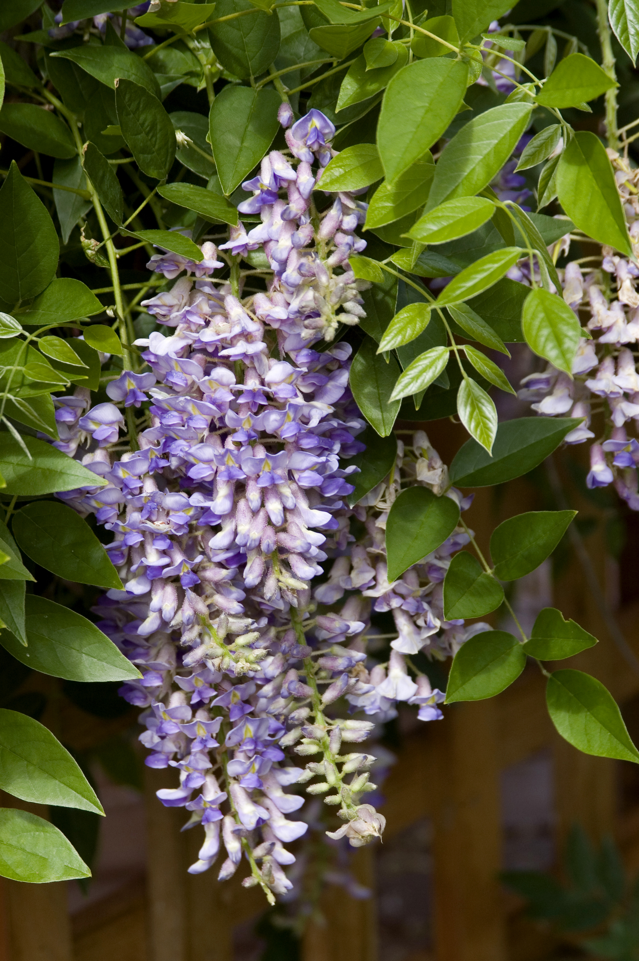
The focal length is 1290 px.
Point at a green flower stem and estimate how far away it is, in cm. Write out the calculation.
Pixel: (325, 726)
Edges: (292, 607), (348, 819)
Size in pixels = √((348 − 292)² + (819 − 607)²) = 219 px
Real size ≈ 8.6 cm
Distance = focal length × real size / size in pixels = 1290 × 8.6 / 219 = 50.7 cm
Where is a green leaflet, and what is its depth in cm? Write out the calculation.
Pixel: (509, 451)
Edges: (451, 480), (580, 418)
Size in pixels = √((580 − 451)² + (480 − 418)²) = 143 px
Real size ≈ 6.1 cm
Distance = focal length × real size / size in pixels = 1290 × 6.1 / 143 = 55.0 cm
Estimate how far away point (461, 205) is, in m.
0.44
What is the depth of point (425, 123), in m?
0.43
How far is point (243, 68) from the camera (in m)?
0.51
